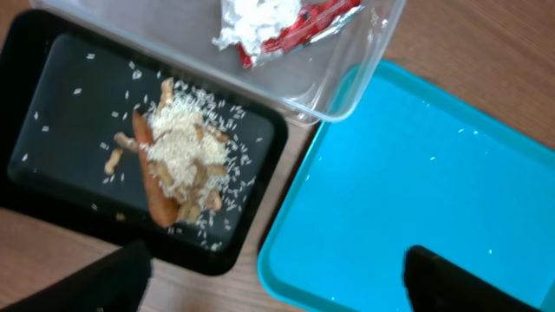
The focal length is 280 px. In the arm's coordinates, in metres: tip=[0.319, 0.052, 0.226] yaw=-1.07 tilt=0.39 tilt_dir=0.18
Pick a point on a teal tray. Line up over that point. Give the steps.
Teal tray: at (421, 174)
Where the gripper would land: (250, 169)
Gap right in the image ≈ 0.211 m
Gap up in the image ≈ -0.007 m
Image right, in the arm's axes = (cos(yaw), sin(yaw)) = (cos(-1.07), sin(-1.07)) = (0.480, -0.877)
Image up, in the arm's axes = (-sin(yaw), cos(yaw)) = (0.877, 0.480)
Move = gap right * image right + gap up * image up = 0.211 * (0.480, -0.877) + (-0.007) * (0.877, 0.480) = (0.095, -0.188) m
Goal = tip + move = (0.319, 0.052) + (0.095, -0.188) = (0.414, -0.136) m
Length of the move = sqrt(0.095^2 + (-0.188)^2) = 0.211 m
Lined up before the move (within 0.02 m)? 0.211 >= 0.02, so no
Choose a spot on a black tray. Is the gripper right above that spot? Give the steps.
Black tray: at (53, 186)
Where the gripper would land: (250, 169)
Gap right in the image ≈ -0.213 m
Gap up in the image ≈ -0.018 m
Image right, in the arm's axes = (cos(yaw), sin(yaw)) = (cos(-1.07), sin(-1.07)) = (0.480, -0.877)
Image up, in the arm's axes = (-sin(yaw), cos(yaw)) = (0.877, 0.480)
Move = gap right * image right + gap up * image up = -0.213 * (0.480, -0.877) + (-0.018) * (0.877, 0.480) = (-0.118, 0.178) m
Goal = tip + move = (0.319, 0.052) + (-0.118, 0.178) = (0.201, 0.230) m
Length of the move = sqrt((-0.118)^2 + 0.178^2) = 0.214 m
Lined up (within 0.02 m)? 0.214 >= 0.02, so no
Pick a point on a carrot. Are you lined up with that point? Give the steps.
Carrot: at (162, 206)
Where the gripper would land: (250, 169)
Gap right in the image ≈ -0.092 m
Gap up in the image ≈ -0.035 m
Image right, in the arm's axes = (cos(yaw), sin(yaw)) = (cos(-1.07), sin(-1.07)) = (0.480, -0.877)
Image up, in the arm's axes = (-sin(yaw), cos(yaw)) = (0.877, 0.480)
Move = gap right * image right + gap up * image up = -0.092 * (0.480, -0.877) + (-0.035) * (0.877, 0.480) = (-0.075, 0.064) m
Goal = tip + move = (0.319, 0.052) + (-0.075, 0.064) = (0.244, 0.116) m
Length of the move = sqrt((-0.075)^2 + 0.064^2) = 0.099 m
Lined up (within 0.02 m)? 0.099 >= 0.02, so no
